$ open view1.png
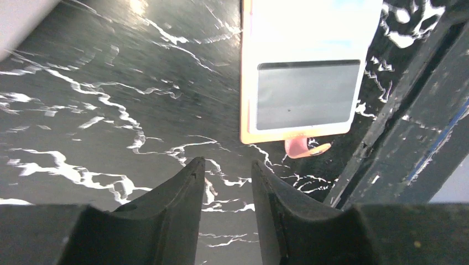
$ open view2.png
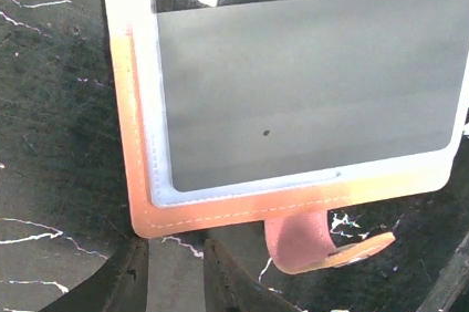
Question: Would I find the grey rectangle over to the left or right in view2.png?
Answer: right

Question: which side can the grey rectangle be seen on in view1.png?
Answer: right

